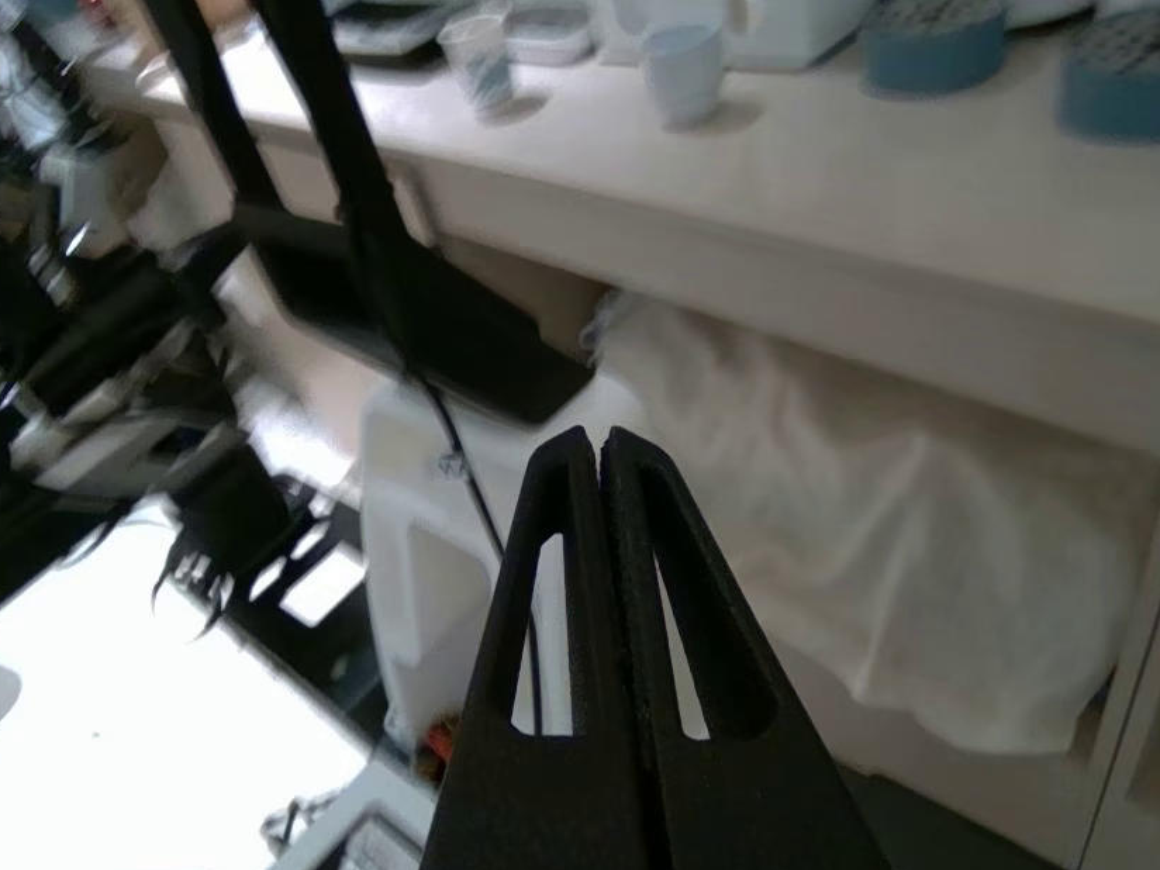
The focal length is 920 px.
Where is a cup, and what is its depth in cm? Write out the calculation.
Pixel: (684, 52)
Endpoints: (645, 76), (722, 76)
Apparent span = 722 - 645 = 77 px
Actual span ≈ 7.1 cm
Depth = focal length × actual span / apparent span = 920 × 7.1 / 77 = 84.8 cm
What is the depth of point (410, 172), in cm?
106.1
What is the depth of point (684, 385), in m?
1.142
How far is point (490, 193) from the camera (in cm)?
96.2
